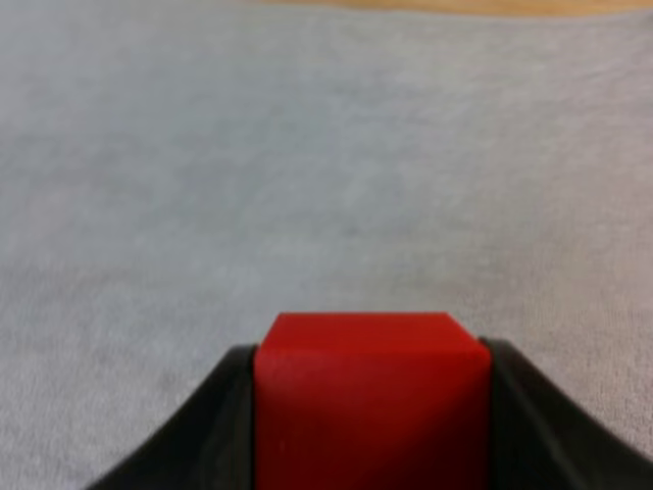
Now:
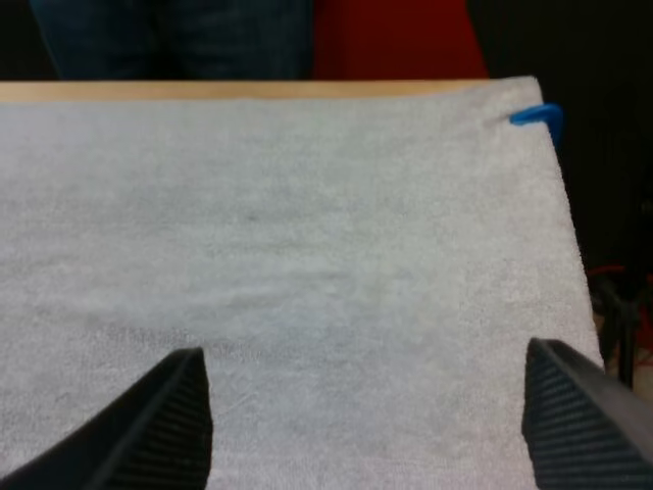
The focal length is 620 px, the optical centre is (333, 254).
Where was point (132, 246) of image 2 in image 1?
[201, 265]
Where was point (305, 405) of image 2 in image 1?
out of view
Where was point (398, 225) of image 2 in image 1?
[548, 261]
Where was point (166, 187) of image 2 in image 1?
[237, 165]
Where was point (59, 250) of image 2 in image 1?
[108, 263]
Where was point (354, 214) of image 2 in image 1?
[490, 238]
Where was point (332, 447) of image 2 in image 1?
out of view
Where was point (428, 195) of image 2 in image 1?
[590, 212]
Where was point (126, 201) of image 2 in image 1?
[185, 186]
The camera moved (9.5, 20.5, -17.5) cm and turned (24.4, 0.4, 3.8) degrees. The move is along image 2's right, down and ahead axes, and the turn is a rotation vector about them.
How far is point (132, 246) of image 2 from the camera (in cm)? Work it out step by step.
Match in image 1: (201, 265)
Lens distortion: small
Without the rotation = (201, 265) rotated by (-24.4, -0.4, -3.8) degrees = (192, 559)
Shift in y = 559 − 246 = 313 px
Pixels from centre = 559 − 254 = 305 px
Depth = (focal length × move down − pixels from centre × move ahead) ÷ shift = (620 × 20.5 − 305 × (-17.5)) ÷ 313 = (12710 − (-5337.5)) ÷ 313 = 18047.5 ÷ 313 = 57.7 cm
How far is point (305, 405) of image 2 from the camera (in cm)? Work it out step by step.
Match in image 1: out of view, so can't triangulate
Estimated depth ≈ 46.0 cm
